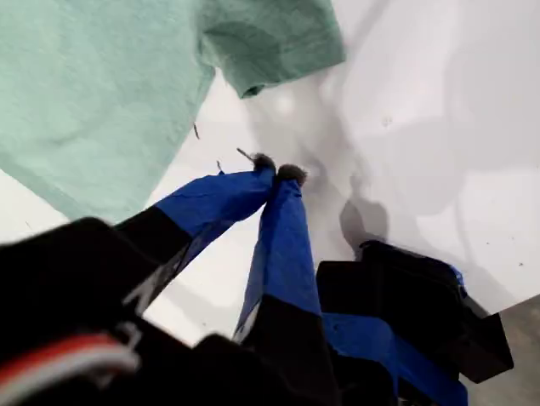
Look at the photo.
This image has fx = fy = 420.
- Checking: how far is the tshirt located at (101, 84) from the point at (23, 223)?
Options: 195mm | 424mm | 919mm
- 195mm
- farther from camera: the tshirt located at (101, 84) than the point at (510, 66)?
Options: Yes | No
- Yes
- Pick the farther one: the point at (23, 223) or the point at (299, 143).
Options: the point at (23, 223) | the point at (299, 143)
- the point at (23, 223)
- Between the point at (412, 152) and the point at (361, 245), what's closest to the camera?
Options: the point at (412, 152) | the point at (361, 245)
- the point at (412, 152)
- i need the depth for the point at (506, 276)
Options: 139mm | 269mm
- 269mm
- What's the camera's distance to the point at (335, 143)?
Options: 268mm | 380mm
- 268mm
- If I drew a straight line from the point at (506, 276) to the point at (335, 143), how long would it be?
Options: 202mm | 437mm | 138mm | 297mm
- 138mm
